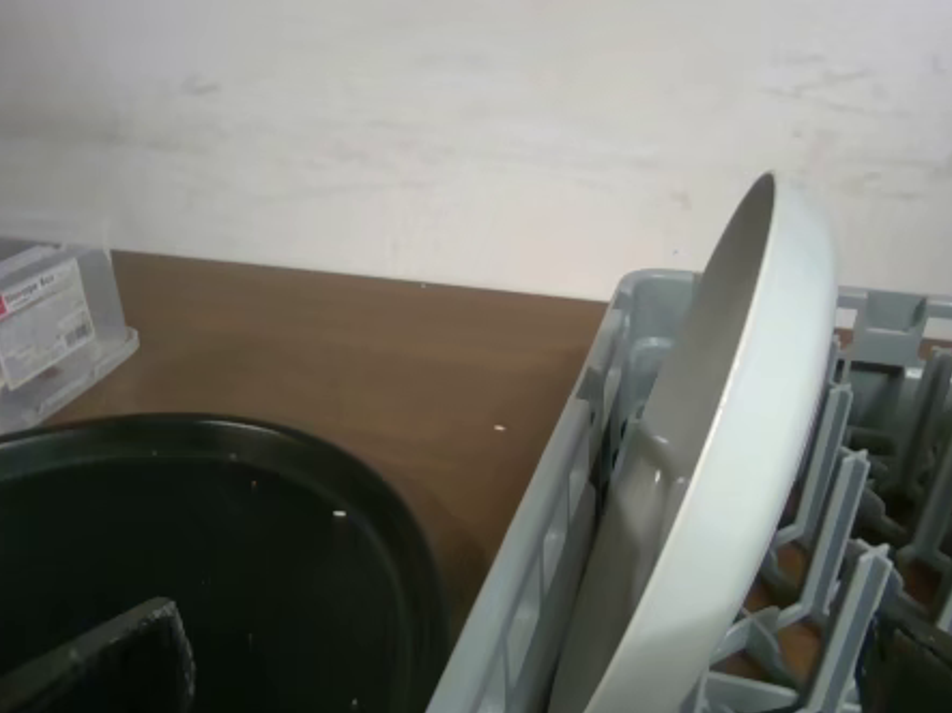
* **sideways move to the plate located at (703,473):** 0.04 meters right
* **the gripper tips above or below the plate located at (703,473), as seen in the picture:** below
